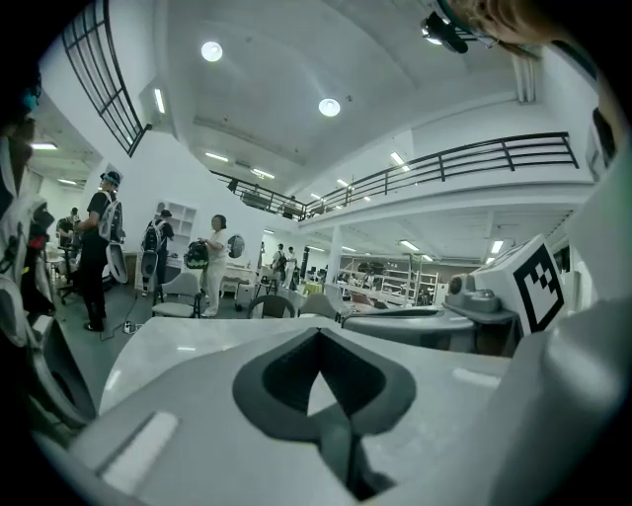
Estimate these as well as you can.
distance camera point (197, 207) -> ~8.8 ft
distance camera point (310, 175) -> ~20.3 ft
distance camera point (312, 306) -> ~5.7 ft
